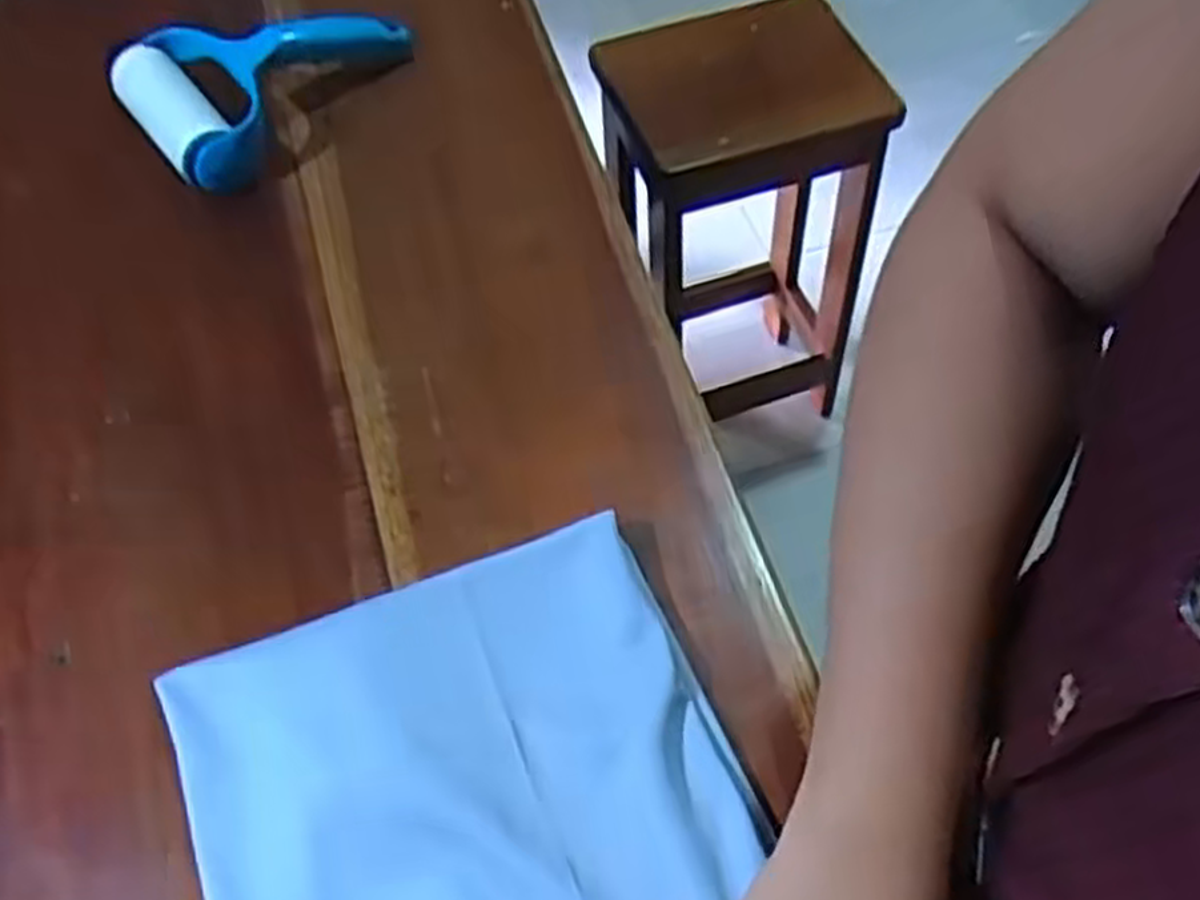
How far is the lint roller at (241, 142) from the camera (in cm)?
69.6
